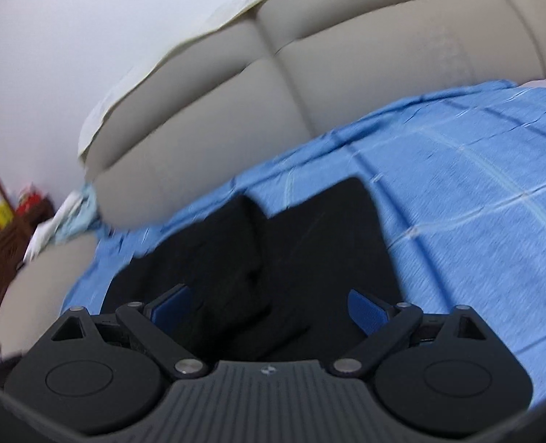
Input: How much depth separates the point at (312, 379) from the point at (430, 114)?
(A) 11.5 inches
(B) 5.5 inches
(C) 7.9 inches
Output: (A)
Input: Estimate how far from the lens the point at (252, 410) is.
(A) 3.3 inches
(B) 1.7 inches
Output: (B)
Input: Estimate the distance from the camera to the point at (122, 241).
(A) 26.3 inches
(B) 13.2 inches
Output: (A)
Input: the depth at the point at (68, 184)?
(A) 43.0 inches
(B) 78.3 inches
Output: (A)
